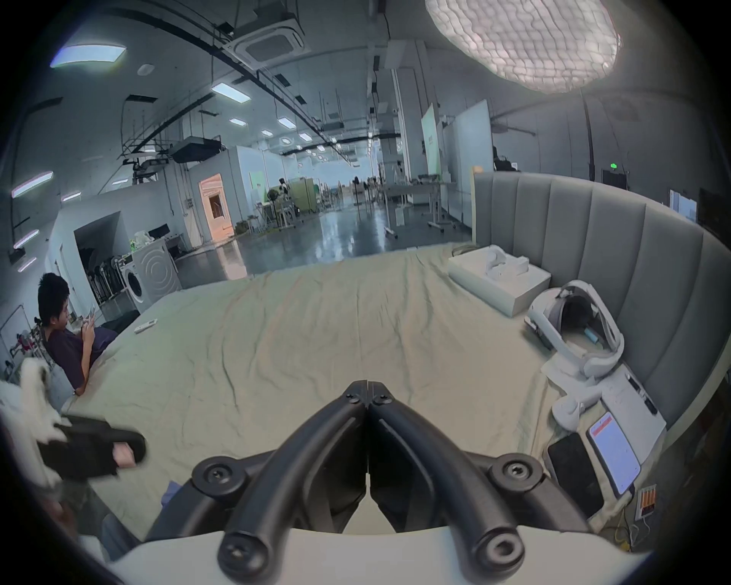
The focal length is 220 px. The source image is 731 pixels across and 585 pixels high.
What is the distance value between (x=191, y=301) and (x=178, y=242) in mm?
7187

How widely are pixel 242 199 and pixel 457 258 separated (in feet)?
23.757

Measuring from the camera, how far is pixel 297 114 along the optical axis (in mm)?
5279

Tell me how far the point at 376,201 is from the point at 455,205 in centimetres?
342.1

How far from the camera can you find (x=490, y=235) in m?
0.835

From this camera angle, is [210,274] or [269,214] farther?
[269,214]

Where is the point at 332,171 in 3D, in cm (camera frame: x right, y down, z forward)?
(-105.6, -387.7, 621.1)

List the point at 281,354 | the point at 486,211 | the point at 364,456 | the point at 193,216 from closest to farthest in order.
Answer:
the point at 364,456 < the point at 281,354 < the point at 486,211 < the point at 193,216

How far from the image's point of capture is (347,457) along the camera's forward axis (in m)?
0.067

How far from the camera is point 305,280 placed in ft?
2.826

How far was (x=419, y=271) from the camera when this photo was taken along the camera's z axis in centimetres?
78.9

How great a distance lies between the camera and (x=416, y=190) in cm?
294.0

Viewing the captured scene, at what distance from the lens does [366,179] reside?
6.283m

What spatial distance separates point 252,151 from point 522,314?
323.87 inches

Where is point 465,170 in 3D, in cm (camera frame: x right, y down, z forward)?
(152.8, -186.3, 273.1)

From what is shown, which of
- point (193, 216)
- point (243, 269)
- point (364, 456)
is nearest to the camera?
point (364, 456)

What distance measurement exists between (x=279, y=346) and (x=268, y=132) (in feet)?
26.749

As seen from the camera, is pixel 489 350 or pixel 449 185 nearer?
pixel 489 350

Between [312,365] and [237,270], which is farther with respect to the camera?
[237,270]

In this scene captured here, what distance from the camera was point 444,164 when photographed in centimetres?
320.2

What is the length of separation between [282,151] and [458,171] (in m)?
6.039

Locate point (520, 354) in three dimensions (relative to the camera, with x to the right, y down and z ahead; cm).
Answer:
(33.0, 13.2, 37.3)

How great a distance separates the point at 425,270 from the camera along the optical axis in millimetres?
794
